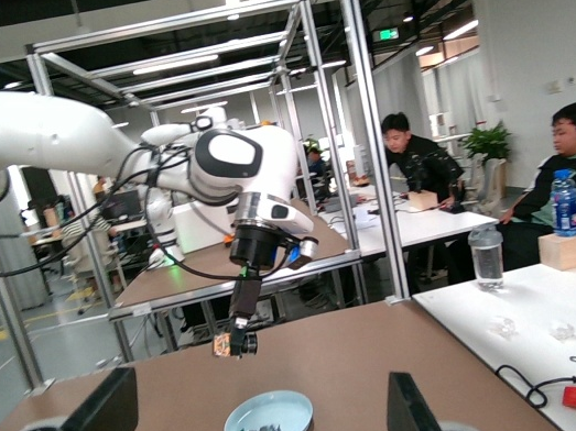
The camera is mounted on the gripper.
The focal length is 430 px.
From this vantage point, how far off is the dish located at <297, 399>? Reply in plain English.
Relative to the camera, the dish located at <297, 399> sits at a depth of 90.7 centimetres.
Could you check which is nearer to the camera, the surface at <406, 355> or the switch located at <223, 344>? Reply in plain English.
Comparing the surface at <406, 355> with the switch located at <223, 344>, the nearer to the camera is the switch located at <223, 344>.
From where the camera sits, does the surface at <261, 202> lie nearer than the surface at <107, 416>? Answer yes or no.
no
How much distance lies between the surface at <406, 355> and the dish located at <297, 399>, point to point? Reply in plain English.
The vector from the surface at <406, 355> to the dish located at <297, 399> has a length of 29.7 centimetres.
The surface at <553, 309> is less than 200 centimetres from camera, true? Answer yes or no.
yes
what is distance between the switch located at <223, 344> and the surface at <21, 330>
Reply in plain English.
Taking depth into account, the switch located at <223, 344> and the surface at <21, 330> are 92.9 centimetres apart.
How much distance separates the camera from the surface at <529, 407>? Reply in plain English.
The scene depth at the surface at <529, 407> is 76.1 centimetres.
